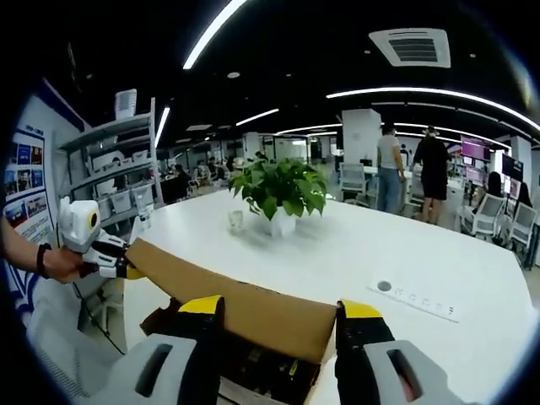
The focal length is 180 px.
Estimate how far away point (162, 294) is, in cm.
39.9
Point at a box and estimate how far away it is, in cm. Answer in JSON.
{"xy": [160, 320], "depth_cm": 23.8}
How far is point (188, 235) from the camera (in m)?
0.768
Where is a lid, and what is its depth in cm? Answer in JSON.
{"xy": [245, 308], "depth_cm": 10.7}
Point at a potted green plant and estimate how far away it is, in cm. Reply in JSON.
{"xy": [278, 181], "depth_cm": 58.9}
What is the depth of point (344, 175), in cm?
307.6
